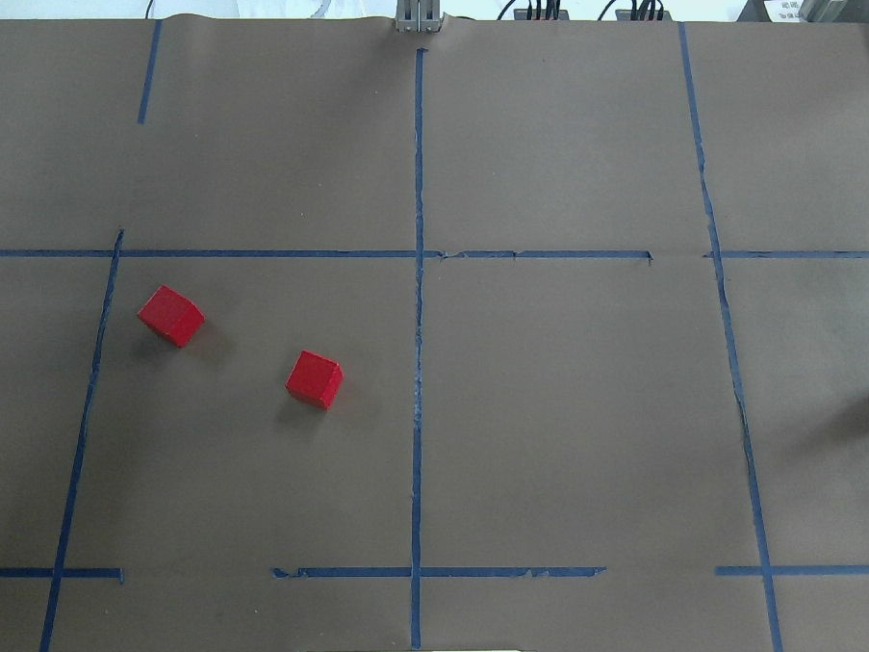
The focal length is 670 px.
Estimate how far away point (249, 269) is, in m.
0.893
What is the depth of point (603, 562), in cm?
76.2
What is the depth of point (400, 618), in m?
0.738
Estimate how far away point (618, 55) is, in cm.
102.1
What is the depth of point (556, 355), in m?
0.854
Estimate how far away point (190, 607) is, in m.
0.740
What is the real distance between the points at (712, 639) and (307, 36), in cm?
97.5
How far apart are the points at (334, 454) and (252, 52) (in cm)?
62.9
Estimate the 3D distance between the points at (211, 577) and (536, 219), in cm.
60.4
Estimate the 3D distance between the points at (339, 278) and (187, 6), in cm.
67.2
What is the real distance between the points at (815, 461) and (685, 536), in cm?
18.8
